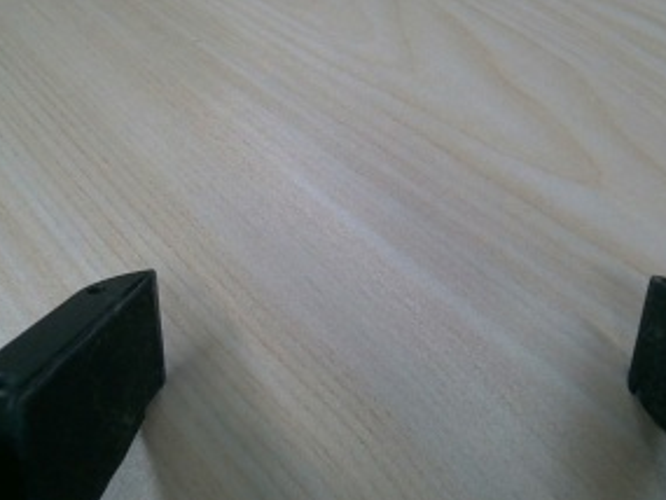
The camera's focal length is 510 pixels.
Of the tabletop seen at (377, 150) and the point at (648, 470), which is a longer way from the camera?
The tabletop seen at (377, 150).
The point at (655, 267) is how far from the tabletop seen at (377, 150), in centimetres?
6.8 cm.
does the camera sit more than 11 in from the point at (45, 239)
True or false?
False.
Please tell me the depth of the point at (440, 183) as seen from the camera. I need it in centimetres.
12.0 cm.
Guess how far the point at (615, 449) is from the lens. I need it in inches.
3.6 in.
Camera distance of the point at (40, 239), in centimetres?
11.5 cm.
